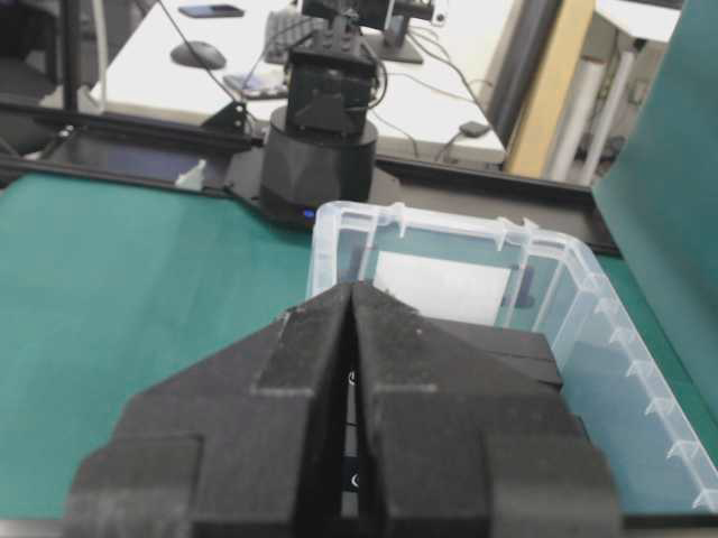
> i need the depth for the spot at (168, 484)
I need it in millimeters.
80 mm or so.
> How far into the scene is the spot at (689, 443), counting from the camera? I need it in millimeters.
I'd say 349 mm.
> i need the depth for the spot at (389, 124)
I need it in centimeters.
Depth: 121 cm.
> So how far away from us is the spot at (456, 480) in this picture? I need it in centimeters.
Roughly 8 cm.
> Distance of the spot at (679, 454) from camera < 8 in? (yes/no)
No.
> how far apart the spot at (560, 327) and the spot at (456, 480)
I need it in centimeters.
approx 43 cm
